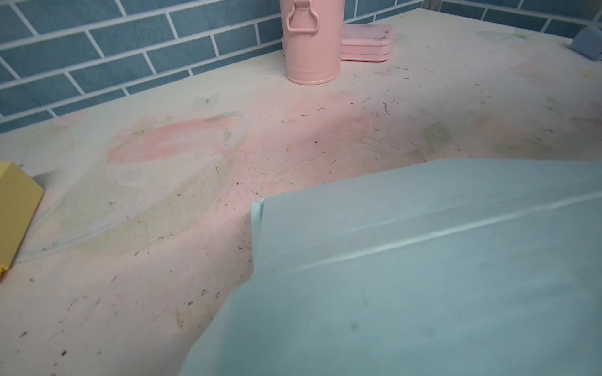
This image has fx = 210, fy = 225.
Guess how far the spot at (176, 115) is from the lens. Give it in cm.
32.8 centimetres
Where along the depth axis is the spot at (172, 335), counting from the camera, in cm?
14.4 centimetres
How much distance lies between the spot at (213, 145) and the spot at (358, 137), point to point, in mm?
181 millimetres
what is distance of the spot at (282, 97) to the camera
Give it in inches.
13.0 inches
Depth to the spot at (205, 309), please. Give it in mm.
152 millimetres
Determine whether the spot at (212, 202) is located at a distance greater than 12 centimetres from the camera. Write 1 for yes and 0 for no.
1
